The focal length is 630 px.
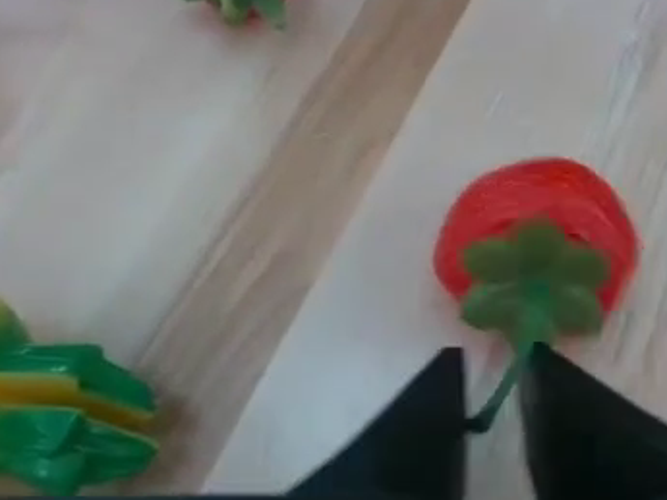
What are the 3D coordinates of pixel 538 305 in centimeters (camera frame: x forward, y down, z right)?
(11.6, 1.1, 4.0)

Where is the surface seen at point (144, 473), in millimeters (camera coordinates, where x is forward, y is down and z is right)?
(144, 49, -41)

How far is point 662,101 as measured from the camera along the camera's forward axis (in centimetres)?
15.6

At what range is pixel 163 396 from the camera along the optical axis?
150 mm

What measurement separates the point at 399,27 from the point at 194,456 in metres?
0.124

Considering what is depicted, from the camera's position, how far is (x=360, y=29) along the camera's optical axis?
180 mm

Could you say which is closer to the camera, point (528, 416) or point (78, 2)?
point (528, 416)

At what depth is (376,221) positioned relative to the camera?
0.516 feet

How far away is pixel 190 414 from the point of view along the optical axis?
0.482 ft

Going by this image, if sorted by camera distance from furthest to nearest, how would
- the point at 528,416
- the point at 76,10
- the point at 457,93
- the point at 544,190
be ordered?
the point at 76,10 → the point at 457,93 → the point at 544,190 → the point at 528,416

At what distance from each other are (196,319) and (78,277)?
0.033m

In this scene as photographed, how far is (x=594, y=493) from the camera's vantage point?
65 millimetres

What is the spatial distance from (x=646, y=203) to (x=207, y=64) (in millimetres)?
125

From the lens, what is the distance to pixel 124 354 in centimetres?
15.5

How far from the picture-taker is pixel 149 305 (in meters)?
0.159

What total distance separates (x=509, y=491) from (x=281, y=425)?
5.2 centimetres

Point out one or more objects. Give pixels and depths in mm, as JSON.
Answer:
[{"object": "red strawberry", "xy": [536, 248], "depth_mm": 115}]

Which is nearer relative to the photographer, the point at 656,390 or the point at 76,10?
the point at 656,390
